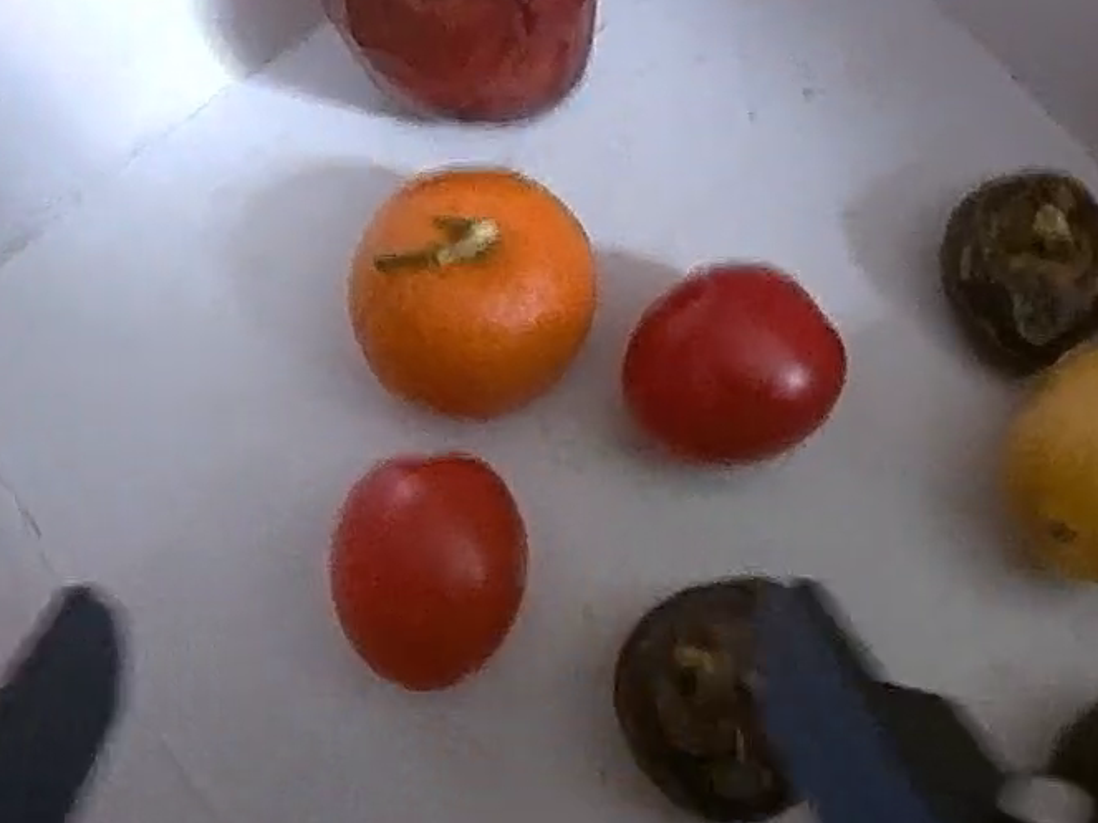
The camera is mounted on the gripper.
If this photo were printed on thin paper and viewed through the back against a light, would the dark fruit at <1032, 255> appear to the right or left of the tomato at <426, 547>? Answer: left
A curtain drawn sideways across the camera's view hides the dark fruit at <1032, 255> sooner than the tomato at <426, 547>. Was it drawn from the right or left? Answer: right
